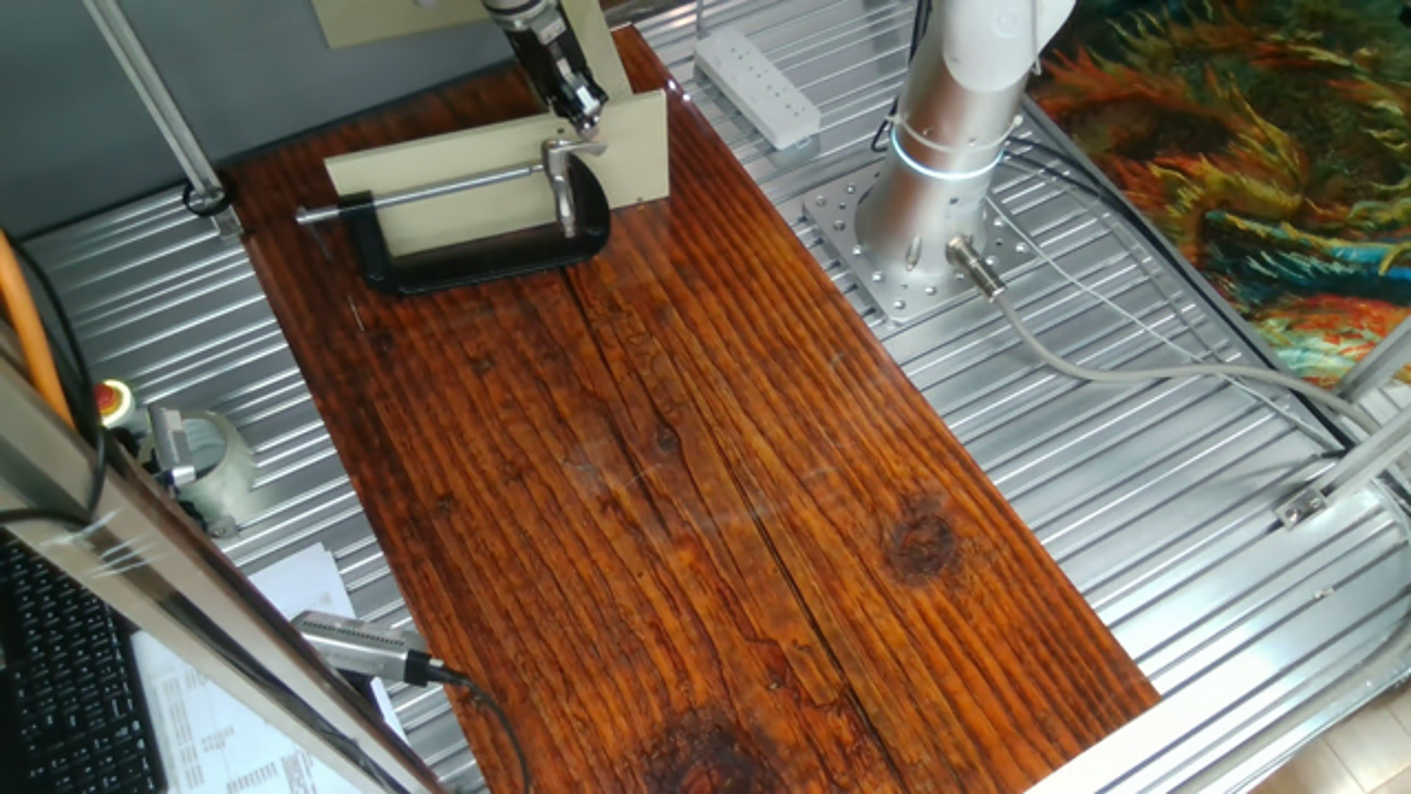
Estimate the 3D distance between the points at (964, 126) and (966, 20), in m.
0.140
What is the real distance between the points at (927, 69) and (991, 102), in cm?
7.2
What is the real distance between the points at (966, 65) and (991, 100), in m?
0.057
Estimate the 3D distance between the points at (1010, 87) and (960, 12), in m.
0.121
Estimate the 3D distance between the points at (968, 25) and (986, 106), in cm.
11.4
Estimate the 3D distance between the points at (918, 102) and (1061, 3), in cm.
17.9
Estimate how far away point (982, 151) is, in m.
1.078
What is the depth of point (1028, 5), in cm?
90.8
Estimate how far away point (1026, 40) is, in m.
0.944
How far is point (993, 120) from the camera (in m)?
1.039
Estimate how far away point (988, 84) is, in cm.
99.3
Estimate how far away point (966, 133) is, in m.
1.049
